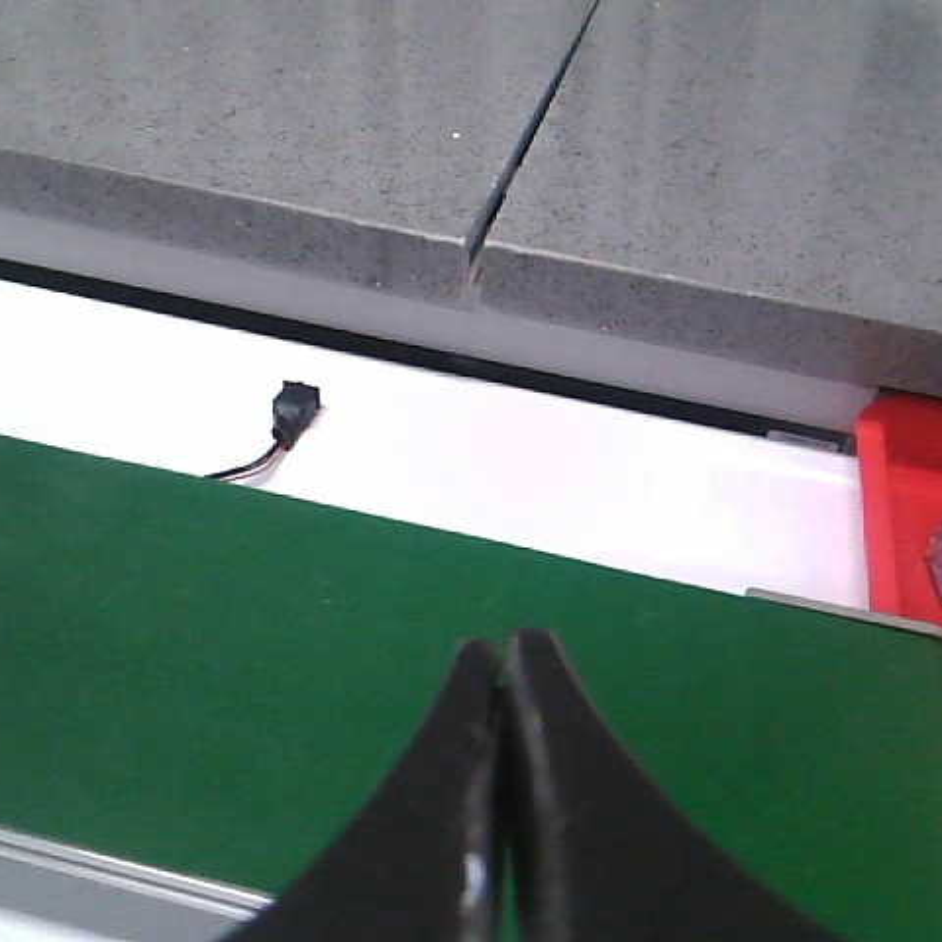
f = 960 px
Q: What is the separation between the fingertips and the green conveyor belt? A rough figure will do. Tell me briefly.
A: Close to 10 inches.
